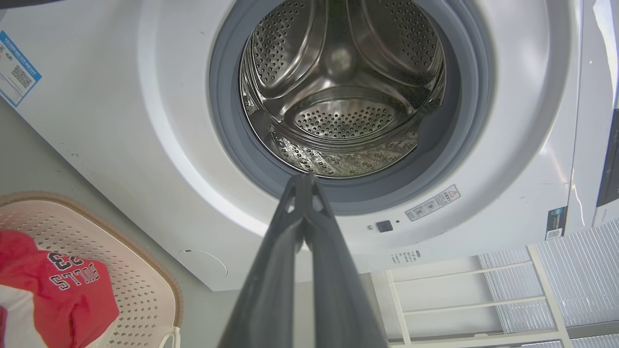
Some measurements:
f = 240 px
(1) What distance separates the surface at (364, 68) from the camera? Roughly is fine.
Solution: approximately 64 centimetres
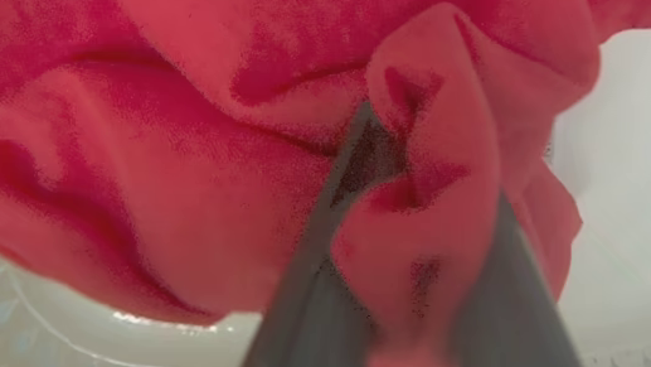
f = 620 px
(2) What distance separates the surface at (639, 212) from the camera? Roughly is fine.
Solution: approximately 23 centimetres
